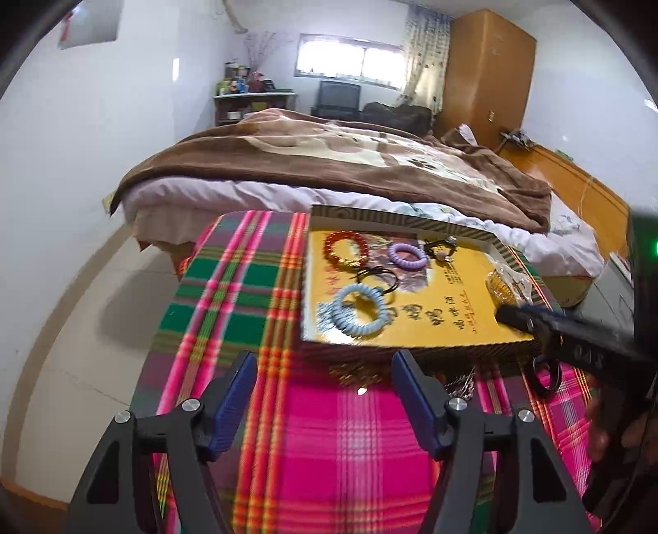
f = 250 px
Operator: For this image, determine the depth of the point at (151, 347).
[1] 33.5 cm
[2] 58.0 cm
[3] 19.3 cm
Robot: [3] 19.3 cm
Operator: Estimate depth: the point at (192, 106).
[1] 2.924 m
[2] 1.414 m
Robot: [2] 1.414 m
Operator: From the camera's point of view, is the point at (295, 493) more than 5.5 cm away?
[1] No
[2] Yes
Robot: [2] Yes
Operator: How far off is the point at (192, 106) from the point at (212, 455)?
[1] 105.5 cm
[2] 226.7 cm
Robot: [2] 226.7 cm
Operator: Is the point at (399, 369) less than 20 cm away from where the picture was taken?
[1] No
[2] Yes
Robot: [2] Yes
